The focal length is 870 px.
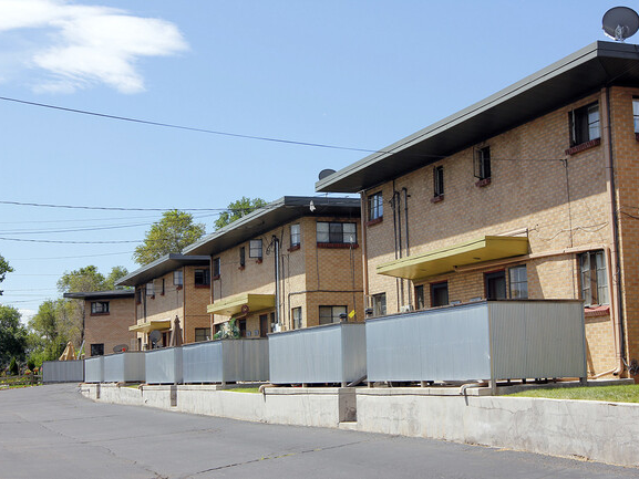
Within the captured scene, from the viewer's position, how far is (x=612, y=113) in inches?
641

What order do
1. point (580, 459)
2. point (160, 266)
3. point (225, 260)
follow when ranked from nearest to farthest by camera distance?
point (580, 459), point (225, 260), point (160, 266)

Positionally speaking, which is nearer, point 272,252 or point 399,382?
point 399,382

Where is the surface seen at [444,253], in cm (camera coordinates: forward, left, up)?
(1952, -280, -32)

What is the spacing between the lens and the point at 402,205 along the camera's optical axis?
2380cm

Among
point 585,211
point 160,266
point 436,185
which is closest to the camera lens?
point 585,211

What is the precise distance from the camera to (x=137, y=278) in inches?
1988

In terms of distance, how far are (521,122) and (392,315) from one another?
17.5 feet

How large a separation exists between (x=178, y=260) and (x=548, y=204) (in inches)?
1066

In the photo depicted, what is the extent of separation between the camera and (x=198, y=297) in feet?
142

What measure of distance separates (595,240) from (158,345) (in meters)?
34.1

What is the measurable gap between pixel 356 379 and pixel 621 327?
228 inches

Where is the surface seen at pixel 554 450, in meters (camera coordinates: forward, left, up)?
(11.92, -3.21, -2.90)

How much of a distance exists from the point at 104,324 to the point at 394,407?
46981 mm

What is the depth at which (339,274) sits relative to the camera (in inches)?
1157

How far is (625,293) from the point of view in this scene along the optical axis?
15910 millimetres

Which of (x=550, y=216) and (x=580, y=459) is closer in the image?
(x=580, y=459)

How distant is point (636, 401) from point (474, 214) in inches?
378

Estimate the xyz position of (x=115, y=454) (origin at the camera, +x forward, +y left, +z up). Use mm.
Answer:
(16904, 3955, -4170)

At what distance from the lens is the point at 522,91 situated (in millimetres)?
16956

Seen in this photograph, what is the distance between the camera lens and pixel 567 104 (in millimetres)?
17472

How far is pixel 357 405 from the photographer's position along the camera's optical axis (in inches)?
696

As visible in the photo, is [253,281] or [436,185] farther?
[253,281]
